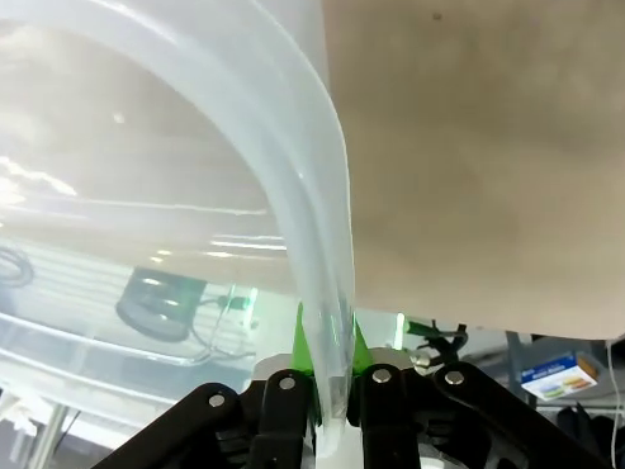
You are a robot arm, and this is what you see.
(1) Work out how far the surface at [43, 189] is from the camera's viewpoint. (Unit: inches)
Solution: Approx. 9.0 in
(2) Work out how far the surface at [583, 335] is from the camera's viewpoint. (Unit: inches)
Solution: Approx. 10.2 in
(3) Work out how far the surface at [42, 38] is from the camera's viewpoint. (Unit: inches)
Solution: Approx. 6.1 in
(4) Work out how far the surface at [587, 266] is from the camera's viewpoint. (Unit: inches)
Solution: Approx. 8.3 in
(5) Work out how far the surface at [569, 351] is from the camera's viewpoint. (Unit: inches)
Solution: Approx. 46.2 in
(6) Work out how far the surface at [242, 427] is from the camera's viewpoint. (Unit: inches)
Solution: Approx. 4.1 in
